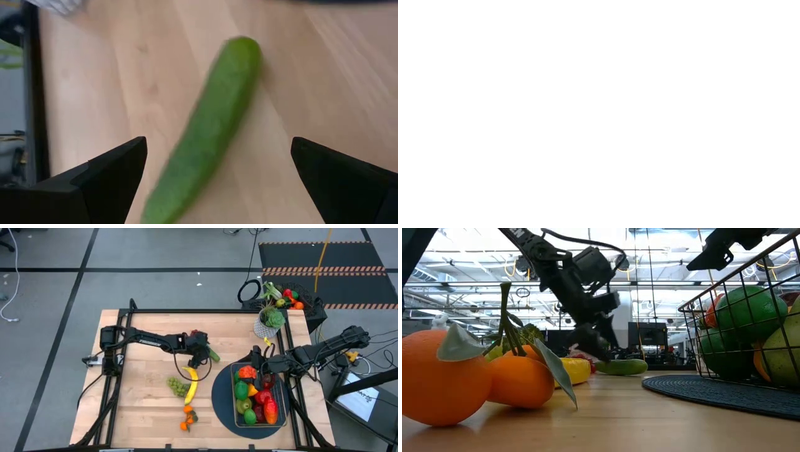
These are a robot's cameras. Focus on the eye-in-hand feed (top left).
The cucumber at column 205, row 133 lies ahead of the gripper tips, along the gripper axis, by 2.5cm.
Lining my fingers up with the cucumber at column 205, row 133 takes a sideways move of 0.7cm to the left.
